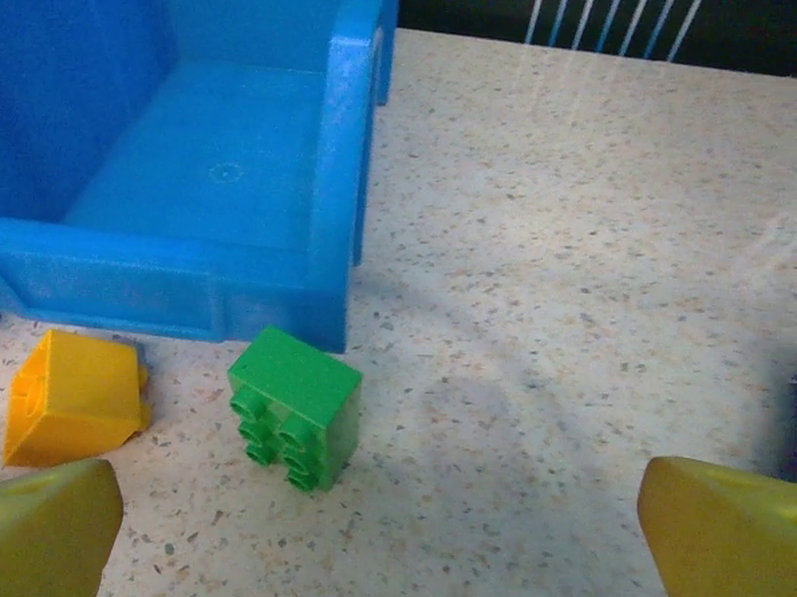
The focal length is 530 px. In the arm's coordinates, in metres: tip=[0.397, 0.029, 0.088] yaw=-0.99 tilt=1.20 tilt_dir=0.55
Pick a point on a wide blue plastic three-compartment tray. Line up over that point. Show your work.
Wide blue plastic three-compartment tray: pixel (156, 129)
Where the gripper would land: (359, 593)
Offset right in the picture ≈ -0.117 m
Offset up in the picture ≈ 0.224 m
Picture right, in the arm's axes = (cos(yaw), sin(yaw)) = (cos(-0.99), sin(-0.99)) = (0.549, -0.836)
Picture up, in the arm's axes = (-sin(yaw), cos(yaw)) = (0.836, 0.549)
Move = offset right · picture right + offset up · picture up = -0.117 · (0.549, -0.836) + 0.224 · (0.836, 0.549) = (0.123, 0.221) m
Target = tip + move = (0.397, 0.029) + (0.123, 0.221) = (0.520, 0.250) m
Distance to move = √(0.123² + 0.221²) = 0.253 m
Lined up before the move (within 0.02 m)? 0.253 ≥ 0.02, so no
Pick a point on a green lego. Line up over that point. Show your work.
Green lego: pixel (295, 400)
Where the gripper would land: (359, 593)
Offset right in the picture ≈ -0.020 m
Offset up in the picture ≈ 0.033 m
Picture right, in the arm's axes = (cos(yaw), sin(yaw)) = (cos(-0.99), sin(-0.99)) = (0.549, -0.836)
Picture up, in the arm's axes = (-sin(yaw), cos(yaw)) = (0.836, 0.549)
Move = offset right · picture right + offset up · picture up = -0.020 · (0.549, -0.836) + 0.033 · (0.836, 0.549) = (0.017, 0.035) m
Target = tip + move = (0.397, 0.029) + (0.017, 0.035) = (0.414, 0.064) m
Distance to move = √(0.017² + 0.035²) = 0.039 m
Lined up before the move (within 0.02 m)? 0.039 ≥ 0.02, so no
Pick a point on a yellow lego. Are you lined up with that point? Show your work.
Yellow lego: pixel (75, 407)
Where the gripper would land: (359, 593)
Offset right in the picture ≈ -0.087 m
Offset up in the picture ≈ 0.041 m
Picture right, in the arm's axes = (cos(yaw), sin(yaw)) = (cos(-0.99), sin(-0.99)) = (0.549, -0.836)
Picture up, in the arm's axes = (-sin(yaw), cos(yaw)) = (0.836, 0.549)
Move = offset right · picture right + offset up · picture up = -0.087 · (0.549, -0.836) + 0.041 · (0.836, 0.549) = (-0.013, 0.095) m
Target = tip + move = (0.397, 0.029) + (-0.013, 0.095) = (0.384, 0.124) m
Distance to move = √((-0.013)² + 0.095²) = 0.096 m
Lined up (within 0.02 m)? 0.096 ≥ 0.02, so no
